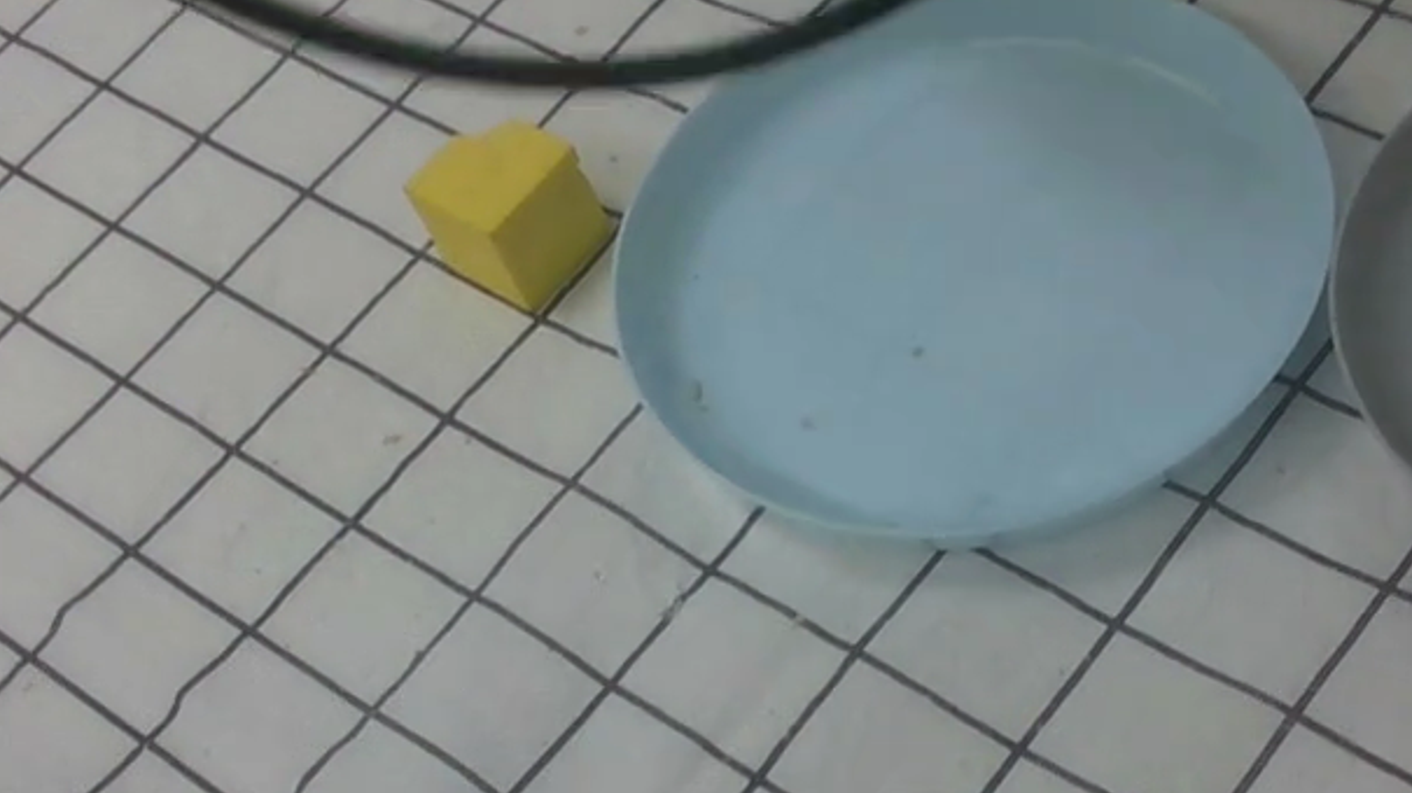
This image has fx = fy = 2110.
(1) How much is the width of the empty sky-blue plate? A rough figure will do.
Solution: ~184 mm
